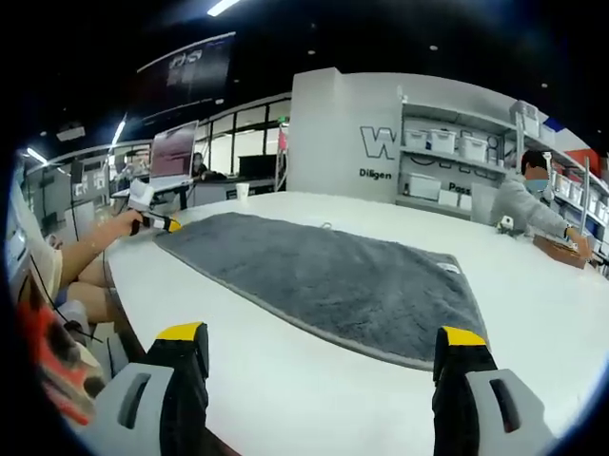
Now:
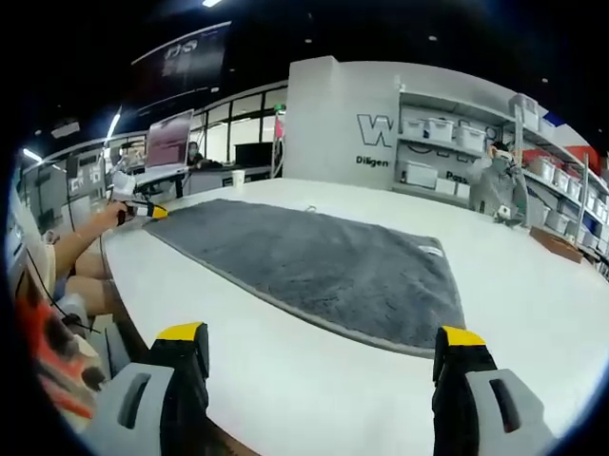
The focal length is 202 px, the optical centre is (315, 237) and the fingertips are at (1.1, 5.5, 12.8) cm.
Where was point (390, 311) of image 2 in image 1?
[422, 333]
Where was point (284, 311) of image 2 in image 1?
[317, 336]
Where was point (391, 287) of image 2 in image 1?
[418, 306]
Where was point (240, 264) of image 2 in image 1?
[263, 284]
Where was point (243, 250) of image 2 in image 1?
[264, 269]
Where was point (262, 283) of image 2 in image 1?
[291, 308]
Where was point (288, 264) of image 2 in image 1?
[315, 285]
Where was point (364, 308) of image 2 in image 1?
[395, 329]
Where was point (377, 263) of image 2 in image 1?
[400, 282]
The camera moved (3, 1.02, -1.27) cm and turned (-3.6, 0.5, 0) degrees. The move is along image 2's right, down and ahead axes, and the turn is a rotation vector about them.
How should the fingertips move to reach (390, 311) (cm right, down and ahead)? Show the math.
Same point in image 1: (422, 333)
Lens distortion: too large to triangulate
Depth ≈ 20.5 cm
Right of the camera ≈ 8.4 cm
Down from the camera ≈ 8.4 cm
Offset = (right, down, depth) - fingertips = (8.4, 8.4, 20.5) - (1.1, 5.5, 12.8) = (7.3, 2.9, 7.7) cm
Between the fingers? no
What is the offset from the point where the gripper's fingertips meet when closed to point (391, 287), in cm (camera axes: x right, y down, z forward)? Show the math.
Same point in image 1: (418, 306)
Lens distortion: too large to triangulate
Depth ≈ 24.8 cm
Right of the camera ≈ 10.1 cm
Down from the camera ≈ 6.6 cm
Offset = (right, down, depth) - fingertips = (10.1, 6.6, 24.8) - (1.1, 5.5, 12.8) = (9.0, 1.1, 12.0) cm
Between the fingers? no
